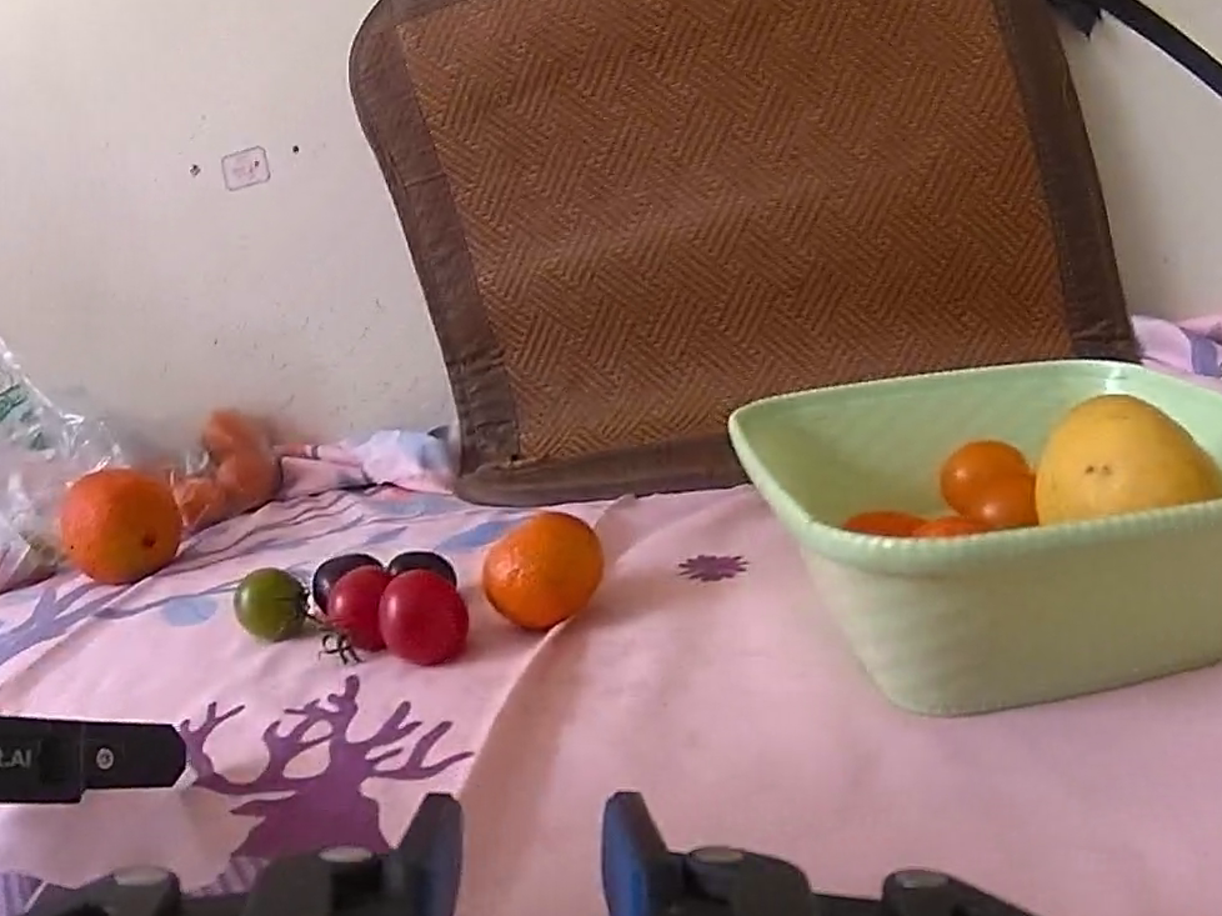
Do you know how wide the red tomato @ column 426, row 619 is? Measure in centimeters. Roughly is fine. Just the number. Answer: 3
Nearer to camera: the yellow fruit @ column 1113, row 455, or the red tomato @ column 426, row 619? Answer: yellow fruit
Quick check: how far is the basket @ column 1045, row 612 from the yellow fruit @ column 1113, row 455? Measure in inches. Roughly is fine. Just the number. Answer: 2
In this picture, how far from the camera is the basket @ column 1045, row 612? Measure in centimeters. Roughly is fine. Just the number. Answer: 19
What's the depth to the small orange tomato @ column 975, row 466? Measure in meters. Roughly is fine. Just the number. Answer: 0.29
